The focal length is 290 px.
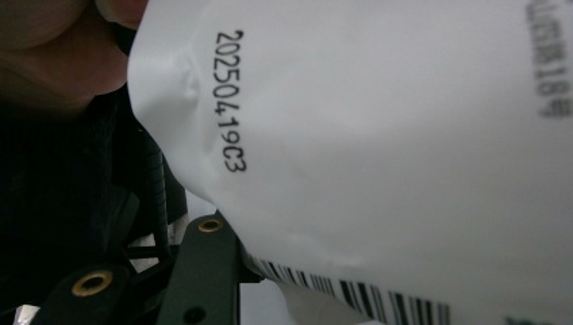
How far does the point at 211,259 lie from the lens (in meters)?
0.076
